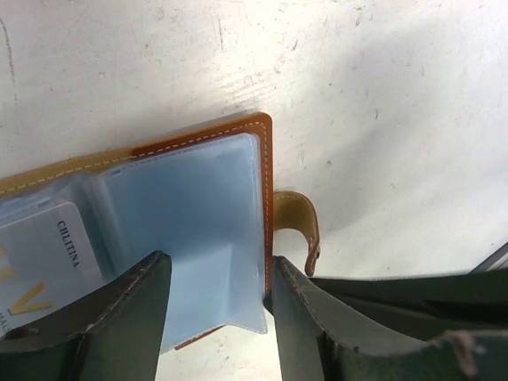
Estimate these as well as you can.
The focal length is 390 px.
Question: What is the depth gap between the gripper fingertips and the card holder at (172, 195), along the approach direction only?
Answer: 0.015 m

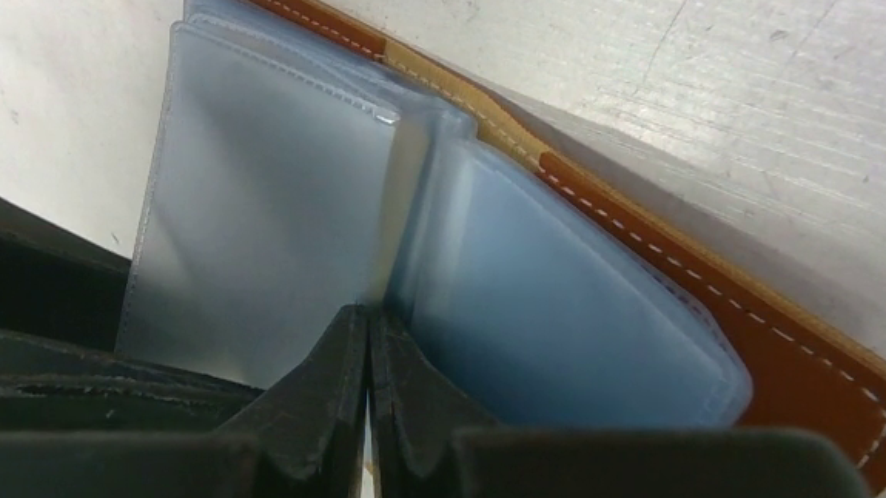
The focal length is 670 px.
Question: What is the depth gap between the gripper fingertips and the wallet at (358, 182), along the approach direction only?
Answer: 0.011 m

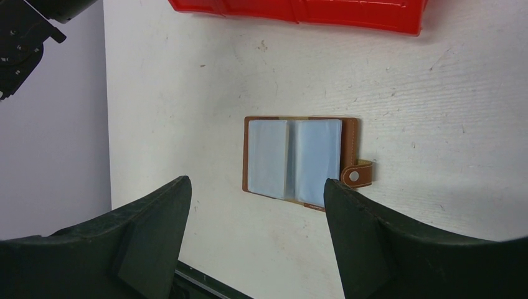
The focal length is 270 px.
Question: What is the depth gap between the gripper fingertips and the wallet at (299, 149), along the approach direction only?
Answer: 0.123 m

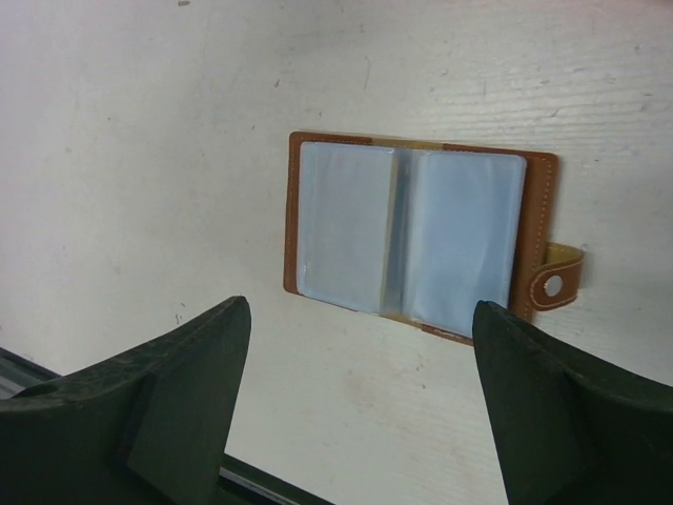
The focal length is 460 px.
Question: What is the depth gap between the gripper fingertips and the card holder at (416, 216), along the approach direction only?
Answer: 0.094 m

